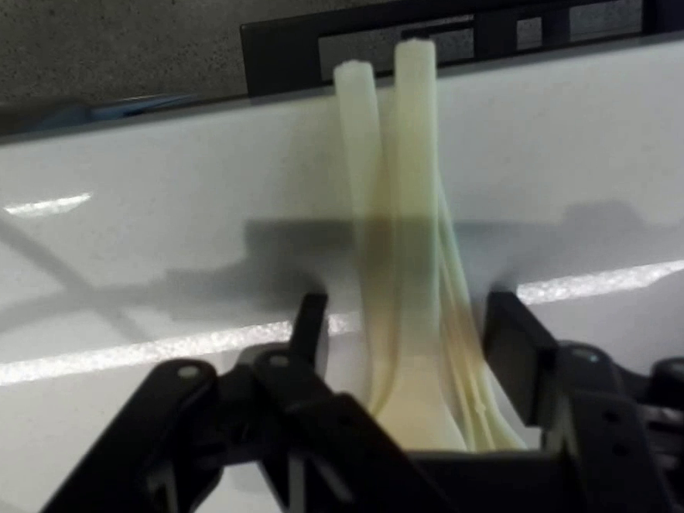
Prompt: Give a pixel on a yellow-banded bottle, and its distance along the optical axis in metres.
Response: not in this picture

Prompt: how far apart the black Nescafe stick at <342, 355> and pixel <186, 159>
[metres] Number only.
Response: no black Nescafe stick in this image

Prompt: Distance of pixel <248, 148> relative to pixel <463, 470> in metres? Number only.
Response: 0.093

